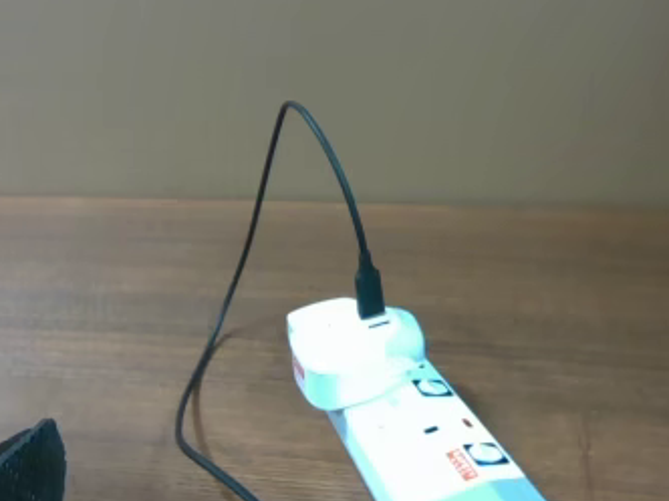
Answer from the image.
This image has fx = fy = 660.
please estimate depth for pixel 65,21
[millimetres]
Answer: 620 millimeters
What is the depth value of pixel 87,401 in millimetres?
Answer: 407 millimeters
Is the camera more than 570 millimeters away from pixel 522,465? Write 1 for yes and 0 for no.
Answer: 0
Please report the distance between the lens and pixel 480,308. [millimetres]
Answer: 470 millimeters
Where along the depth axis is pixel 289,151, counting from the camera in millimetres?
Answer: 646 millimeters
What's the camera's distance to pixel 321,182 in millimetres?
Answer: 656 millimeters
